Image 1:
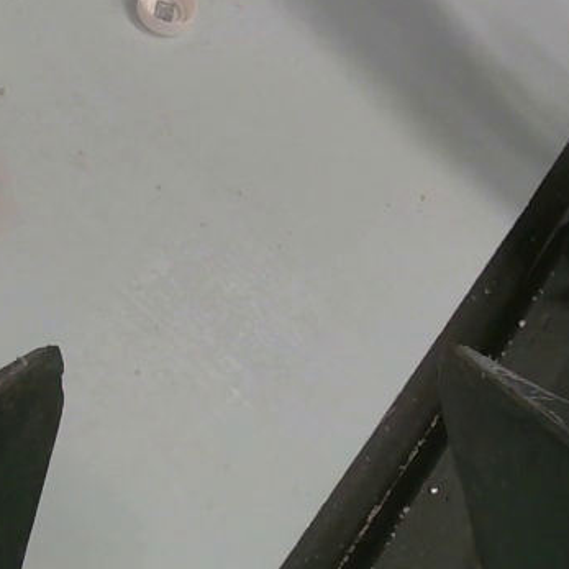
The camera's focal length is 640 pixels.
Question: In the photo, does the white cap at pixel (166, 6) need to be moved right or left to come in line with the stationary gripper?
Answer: right

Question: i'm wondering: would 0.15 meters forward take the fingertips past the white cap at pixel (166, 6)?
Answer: nope

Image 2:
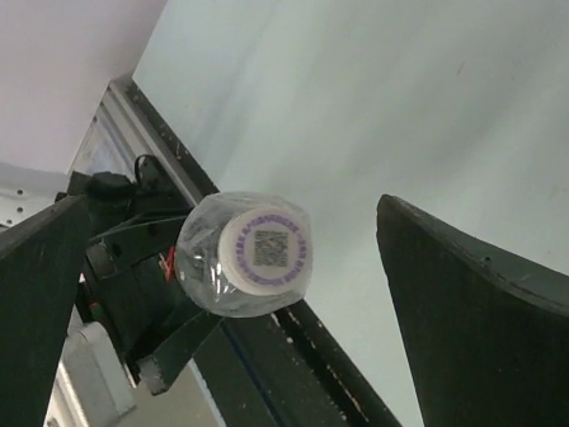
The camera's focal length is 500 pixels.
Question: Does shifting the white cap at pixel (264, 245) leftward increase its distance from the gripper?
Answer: nope

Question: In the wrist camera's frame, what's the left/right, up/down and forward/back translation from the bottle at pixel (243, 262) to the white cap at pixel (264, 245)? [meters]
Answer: right by 0.007, up by 0.005, forward by 0.001

